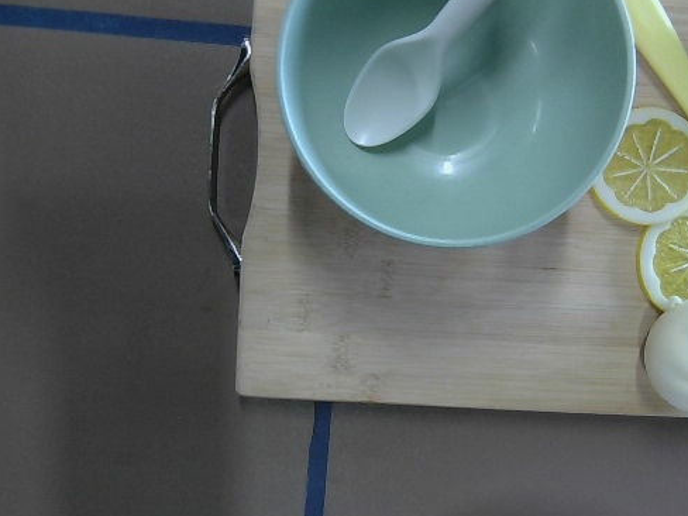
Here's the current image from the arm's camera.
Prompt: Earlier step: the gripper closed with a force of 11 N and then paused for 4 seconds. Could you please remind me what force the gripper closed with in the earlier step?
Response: 11 N

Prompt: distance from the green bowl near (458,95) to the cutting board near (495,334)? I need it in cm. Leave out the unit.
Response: 11.9

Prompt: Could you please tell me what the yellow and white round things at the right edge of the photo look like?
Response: Lemon slices

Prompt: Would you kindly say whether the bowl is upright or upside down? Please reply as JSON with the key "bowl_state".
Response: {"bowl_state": "upright"}

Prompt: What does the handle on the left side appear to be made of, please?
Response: Shiny metal

